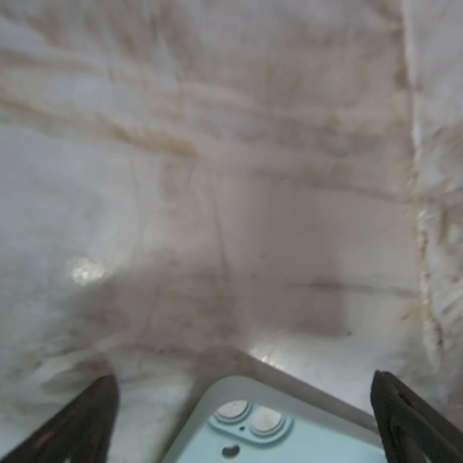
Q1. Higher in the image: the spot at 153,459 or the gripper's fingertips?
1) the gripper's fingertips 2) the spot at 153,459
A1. 1) the gripper's fingertips

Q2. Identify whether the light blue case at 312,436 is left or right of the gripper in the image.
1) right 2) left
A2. 1) right

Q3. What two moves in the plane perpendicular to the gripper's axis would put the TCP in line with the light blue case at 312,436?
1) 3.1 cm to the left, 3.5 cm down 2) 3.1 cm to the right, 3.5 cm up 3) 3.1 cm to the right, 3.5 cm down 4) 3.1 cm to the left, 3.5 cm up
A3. 3) 3.1 cm to the right, 3.5 cm down

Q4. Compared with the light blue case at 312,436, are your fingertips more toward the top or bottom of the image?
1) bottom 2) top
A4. 2) top

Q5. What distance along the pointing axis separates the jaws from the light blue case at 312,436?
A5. 0.5 cm

